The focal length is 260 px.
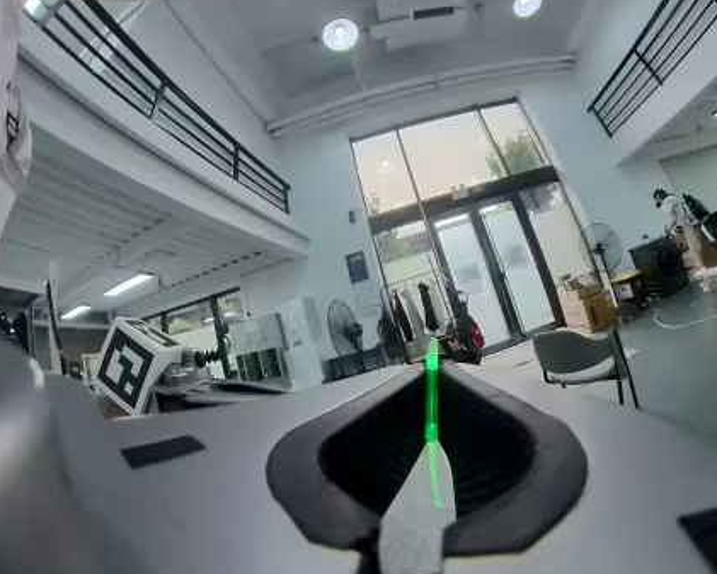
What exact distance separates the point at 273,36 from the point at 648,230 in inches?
278.99

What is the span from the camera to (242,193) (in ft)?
8.990

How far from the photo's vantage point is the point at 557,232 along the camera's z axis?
11.012 ft

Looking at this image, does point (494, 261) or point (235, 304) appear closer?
point (494, 261)

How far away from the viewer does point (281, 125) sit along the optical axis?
4152 mm

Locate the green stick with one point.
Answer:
(433,431)

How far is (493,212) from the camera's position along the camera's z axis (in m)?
3.745

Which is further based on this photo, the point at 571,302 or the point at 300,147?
the point at 300,147

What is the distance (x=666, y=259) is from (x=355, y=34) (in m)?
5.711

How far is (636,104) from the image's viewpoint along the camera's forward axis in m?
1.851

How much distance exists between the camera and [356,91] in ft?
13.182

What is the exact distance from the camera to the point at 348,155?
14.115 ft

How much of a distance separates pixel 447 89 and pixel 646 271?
4.673 metres

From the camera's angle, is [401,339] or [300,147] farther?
[300,147]

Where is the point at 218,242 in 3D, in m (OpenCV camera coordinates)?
(-1.992, -0.556, 3.614)

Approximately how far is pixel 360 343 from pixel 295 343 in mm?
1153

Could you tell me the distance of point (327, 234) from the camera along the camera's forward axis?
4204 millimetres

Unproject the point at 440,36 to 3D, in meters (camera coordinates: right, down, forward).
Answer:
(1.077, -4.050, 2.854)
